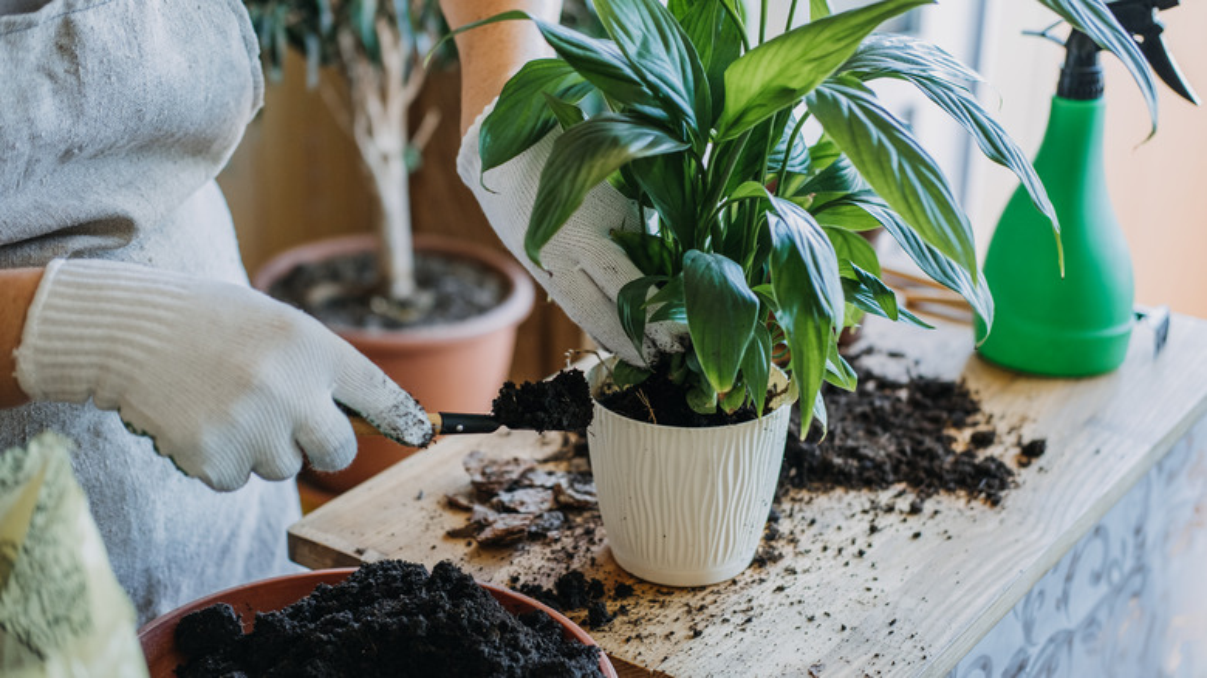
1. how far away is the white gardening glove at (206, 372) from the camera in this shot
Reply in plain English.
In this image, the depth of the white gardening glove at (206, 372) is roughly 0.780 m.
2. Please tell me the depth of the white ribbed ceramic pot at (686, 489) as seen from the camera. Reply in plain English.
Measured from the camera, the white ribbed ceramic pot at (686, 489) is 0.872 m away.
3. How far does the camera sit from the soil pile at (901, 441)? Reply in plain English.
The soil pile at (901, 441) is at a depth of 1.040 m.
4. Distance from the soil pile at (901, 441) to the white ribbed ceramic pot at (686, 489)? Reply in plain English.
The distance separating the white ribbed ceramic pot at (686, 489) and the soil pile at (901, 441) is roughly 0.219 m.
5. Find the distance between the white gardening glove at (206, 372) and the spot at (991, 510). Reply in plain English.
The straight-line distance between the white gardening glove at (206, 372) and the spot at (991, 510) is 0.451 m.
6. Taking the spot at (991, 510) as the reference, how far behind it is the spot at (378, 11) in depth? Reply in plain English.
The distance from the camera to the spot at (378, 11) exceeds that to the spot at (991, 510) by 0.552 m.
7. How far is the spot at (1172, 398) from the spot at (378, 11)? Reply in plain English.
Measured in 3D, the distance from the spot at (1172, 398) to the spot at (378, 11) is 0.784 m.
